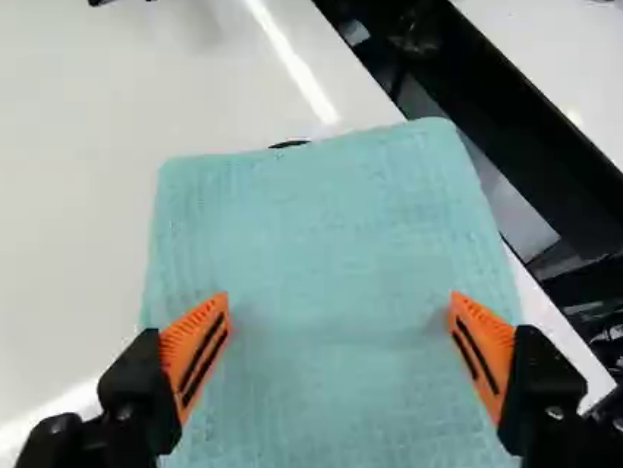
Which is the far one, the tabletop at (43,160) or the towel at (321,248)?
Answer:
The tabletop
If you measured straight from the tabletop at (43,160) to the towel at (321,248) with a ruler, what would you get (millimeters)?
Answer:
~204 millimeters
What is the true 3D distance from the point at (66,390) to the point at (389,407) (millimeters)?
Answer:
~176 millimeters
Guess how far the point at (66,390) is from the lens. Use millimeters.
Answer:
~201 millimeters
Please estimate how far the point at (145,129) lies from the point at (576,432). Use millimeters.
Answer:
~281 millimeters
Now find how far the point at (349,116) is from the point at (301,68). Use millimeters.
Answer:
~56 millimeters
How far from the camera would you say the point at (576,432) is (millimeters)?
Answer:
~100 millimeters
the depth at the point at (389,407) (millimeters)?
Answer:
~175 millimeters
